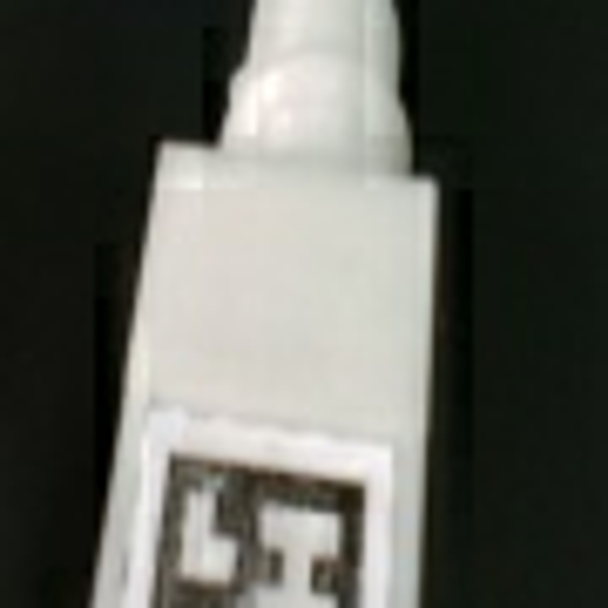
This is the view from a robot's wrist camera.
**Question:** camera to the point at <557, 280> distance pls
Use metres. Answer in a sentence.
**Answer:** The distance between the lens and the point at <557, 280> is 0.152 m.

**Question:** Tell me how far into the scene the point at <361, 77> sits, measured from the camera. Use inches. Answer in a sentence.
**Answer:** Looking through the camera, the point at <361, 77> is about 4.3 in away.

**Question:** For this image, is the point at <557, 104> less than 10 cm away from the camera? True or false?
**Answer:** False

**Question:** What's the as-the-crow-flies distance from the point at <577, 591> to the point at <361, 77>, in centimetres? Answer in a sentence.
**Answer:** The 3D distance between the point at <577, 591> and the point at <361, 77> comes to 5.2 cm.

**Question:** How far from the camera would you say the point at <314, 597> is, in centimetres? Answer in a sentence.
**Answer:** Relative to the camera, the point at <314, 597> sits at a depth of 10.1 cm.

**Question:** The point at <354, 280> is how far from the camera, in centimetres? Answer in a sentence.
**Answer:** Seen from the camera, the point at <354, 280> lies at a depth of 11.5 cm.

